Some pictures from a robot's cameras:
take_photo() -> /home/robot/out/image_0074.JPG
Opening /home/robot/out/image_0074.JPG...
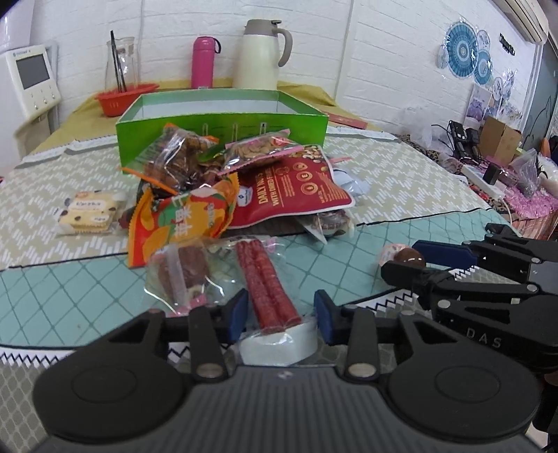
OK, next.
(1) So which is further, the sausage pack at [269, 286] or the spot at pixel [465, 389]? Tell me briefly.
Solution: The sausage pack at [269, 286] is farther.
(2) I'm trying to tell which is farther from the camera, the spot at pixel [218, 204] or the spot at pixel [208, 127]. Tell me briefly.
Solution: The spot at pixel [208, 127] is more distant.
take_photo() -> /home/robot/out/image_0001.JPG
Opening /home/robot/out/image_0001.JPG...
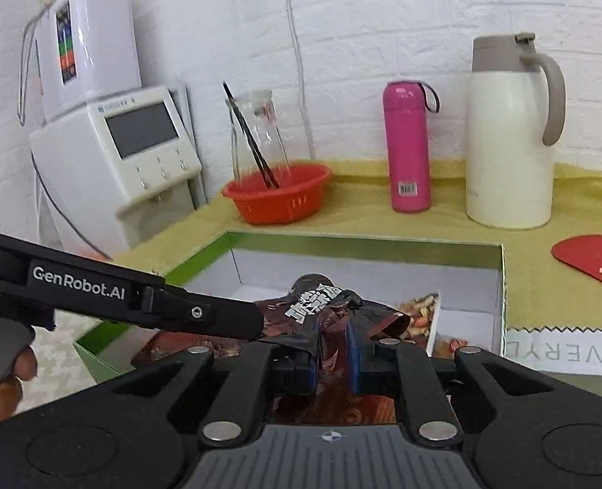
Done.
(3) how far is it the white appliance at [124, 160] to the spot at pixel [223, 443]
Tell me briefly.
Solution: approx 704 millimetres
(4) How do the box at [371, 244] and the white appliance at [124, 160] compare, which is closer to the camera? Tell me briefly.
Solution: Should be the box.
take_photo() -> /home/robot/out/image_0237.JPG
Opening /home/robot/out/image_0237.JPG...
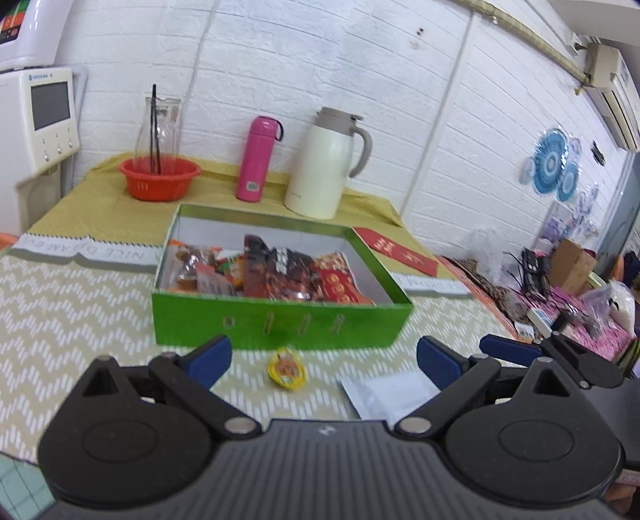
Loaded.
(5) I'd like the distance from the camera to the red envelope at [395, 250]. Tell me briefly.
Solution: 662 millimetres or so.
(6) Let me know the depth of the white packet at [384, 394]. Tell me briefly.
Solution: That's 263 millimetres.
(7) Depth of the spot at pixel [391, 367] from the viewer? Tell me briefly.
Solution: Somewhere near 335 millimetres.
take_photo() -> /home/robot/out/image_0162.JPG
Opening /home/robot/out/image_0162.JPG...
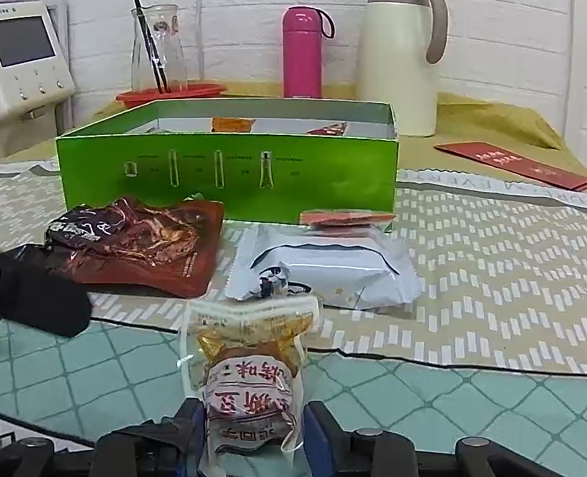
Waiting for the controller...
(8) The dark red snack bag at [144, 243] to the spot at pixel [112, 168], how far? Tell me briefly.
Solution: Around 104 millimetres.
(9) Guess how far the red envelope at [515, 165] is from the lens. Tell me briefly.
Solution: Roughly 577 millimetres.
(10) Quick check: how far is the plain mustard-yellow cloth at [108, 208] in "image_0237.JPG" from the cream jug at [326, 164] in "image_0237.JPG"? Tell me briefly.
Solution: That's roughly 467 millimetres.
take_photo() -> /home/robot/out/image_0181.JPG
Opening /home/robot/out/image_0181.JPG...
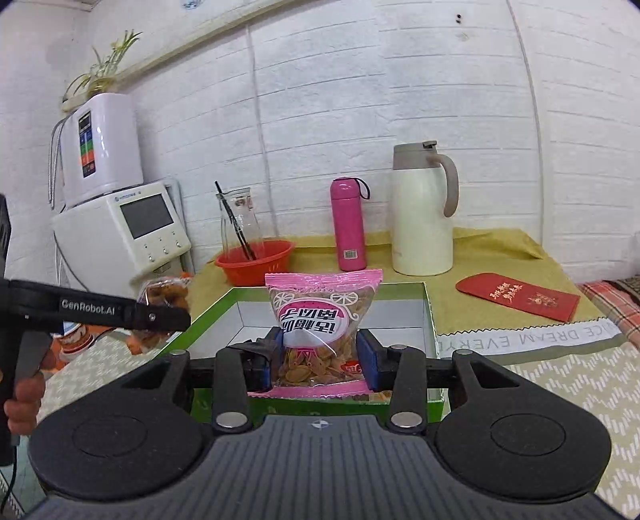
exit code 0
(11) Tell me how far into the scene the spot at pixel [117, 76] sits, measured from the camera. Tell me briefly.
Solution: Close to 637 millimetres.
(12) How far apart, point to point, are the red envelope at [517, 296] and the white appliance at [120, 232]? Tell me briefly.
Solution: Approximately 839 millimetres.
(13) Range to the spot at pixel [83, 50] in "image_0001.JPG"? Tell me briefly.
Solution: Somewhere near 582 millimetres.
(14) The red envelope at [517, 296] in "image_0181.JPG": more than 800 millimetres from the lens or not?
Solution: No
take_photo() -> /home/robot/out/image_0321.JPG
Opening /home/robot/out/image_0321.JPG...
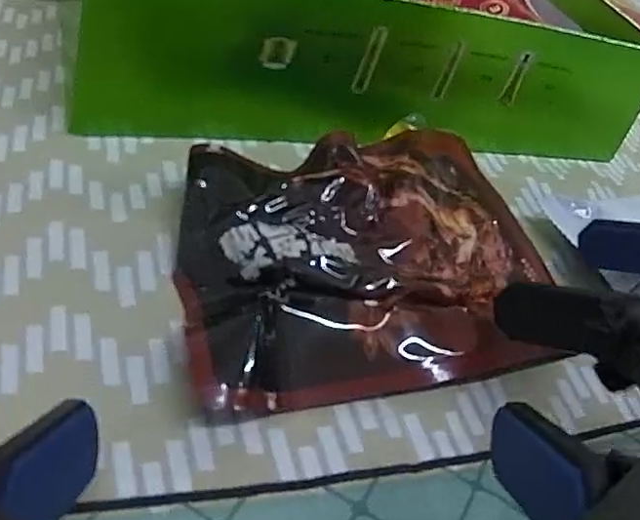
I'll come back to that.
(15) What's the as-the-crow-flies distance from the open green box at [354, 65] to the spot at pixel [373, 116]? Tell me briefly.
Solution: ~28 millimetres
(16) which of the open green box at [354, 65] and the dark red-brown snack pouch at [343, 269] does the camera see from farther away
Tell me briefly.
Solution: The farther one is the open green box.
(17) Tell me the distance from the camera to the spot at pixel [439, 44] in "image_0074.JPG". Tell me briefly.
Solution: 784 millimetres or so.
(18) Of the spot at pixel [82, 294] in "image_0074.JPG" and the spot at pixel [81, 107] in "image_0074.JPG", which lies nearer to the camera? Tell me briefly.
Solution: The spot at pixel [82, 294] in "image_0074.JPG".
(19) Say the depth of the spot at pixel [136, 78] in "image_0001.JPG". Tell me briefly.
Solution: The spot at pixel [136, 78] in "image_0001.JPG" sits about 700 millimetres away.
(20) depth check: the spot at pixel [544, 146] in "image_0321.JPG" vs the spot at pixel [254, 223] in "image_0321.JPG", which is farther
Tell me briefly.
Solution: It would be the spot at pixel [544, 146] in "image_0321.JPG".
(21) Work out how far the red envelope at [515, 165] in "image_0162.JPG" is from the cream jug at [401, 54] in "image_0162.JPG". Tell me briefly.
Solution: Estimated: 240 millimetres.
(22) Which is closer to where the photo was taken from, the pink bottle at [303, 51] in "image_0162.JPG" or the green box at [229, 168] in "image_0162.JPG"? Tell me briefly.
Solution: That's the green box.
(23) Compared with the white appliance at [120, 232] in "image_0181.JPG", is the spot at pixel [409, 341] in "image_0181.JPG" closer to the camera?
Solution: Yes
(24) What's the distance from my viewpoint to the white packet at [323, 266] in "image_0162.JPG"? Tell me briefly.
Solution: Approximately 254 millimetres.
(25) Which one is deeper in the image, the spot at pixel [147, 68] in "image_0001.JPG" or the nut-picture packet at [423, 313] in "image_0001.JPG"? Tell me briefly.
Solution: The spot at pixel [147, 68] in "image_0001.JPG" is the farther one.
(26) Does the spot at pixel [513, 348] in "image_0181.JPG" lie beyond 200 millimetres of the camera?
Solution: Yes
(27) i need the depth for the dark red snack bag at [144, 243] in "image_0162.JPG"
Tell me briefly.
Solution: About 307 millimetres from the camera.
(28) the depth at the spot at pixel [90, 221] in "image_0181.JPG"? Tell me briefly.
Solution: 622 millimetres.
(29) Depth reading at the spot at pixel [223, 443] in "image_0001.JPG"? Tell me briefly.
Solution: 54 millimetres or so.
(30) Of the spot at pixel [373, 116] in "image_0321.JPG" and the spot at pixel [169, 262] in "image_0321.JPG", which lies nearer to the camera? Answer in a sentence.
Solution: It looks like the spot at pixel [169, 262] in "image_0321.JPG" is nearer.
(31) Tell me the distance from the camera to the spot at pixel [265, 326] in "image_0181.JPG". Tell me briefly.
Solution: 446 millimetres.
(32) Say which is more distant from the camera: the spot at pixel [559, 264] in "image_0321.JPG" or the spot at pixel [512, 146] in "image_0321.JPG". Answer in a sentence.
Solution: The spot at pixel [512, 146] in "image_0321.JPG" is the more distant one.
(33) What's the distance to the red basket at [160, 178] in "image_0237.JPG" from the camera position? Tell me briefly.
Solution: Its depth is about 473 millimetres.
